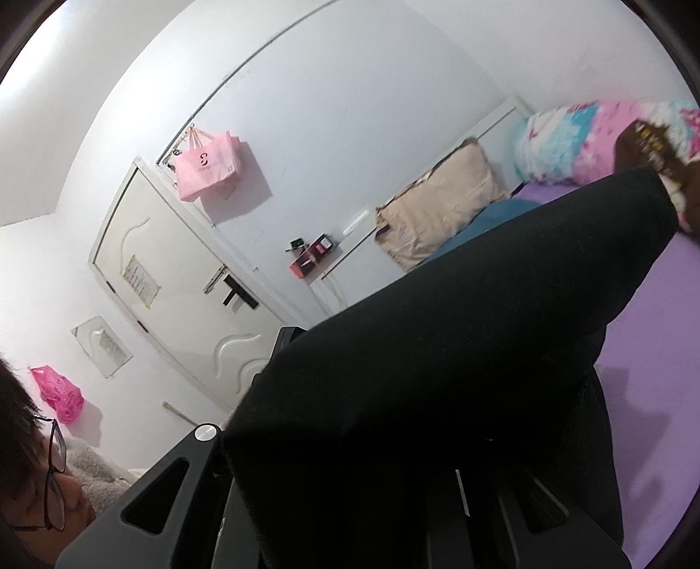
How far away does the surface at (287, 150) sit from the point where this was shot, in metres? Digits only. 1.1
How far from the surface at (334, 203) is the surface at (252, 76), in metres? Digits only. 0.9
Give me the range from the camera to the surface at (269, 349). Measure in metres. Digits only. 1.5
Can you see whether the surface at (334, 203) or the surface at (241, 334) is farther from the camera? surface at (241, 334)
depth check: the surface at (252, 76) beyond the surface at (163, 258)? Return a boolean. False
